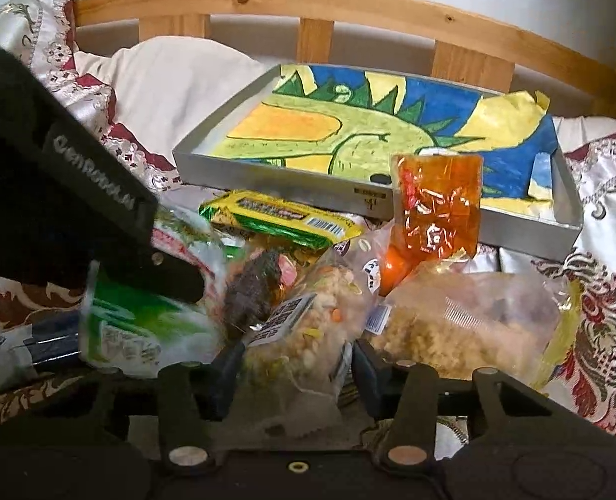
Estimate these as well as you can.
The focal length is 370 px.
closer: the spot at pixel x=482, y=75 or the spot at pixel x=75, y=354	the spot at pixel x=75, y=354
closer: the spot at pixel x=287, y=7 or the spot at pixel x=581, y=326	the spot at pixel x=581, y=326
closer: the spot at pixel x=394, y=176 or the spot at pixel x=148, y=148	the spot at pixel x=394, y=176
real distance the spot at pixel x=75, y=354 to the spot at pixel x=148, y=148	266 mm
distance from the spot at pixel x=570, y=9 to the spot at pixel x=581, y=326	524 mm
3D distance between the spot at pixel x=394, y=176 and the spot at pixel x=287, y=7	360 mm
